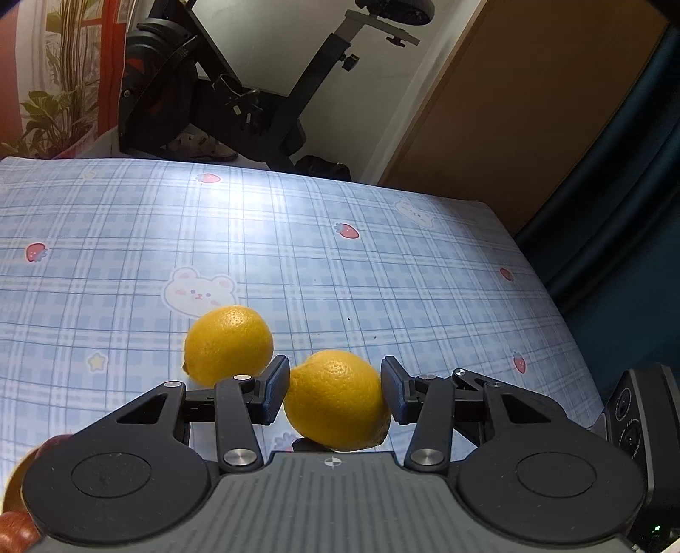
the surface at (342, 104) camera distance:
102.1 cm
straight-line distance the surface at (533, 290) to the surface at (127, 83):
126.1 cm
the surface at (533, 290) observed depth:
45.4 cm
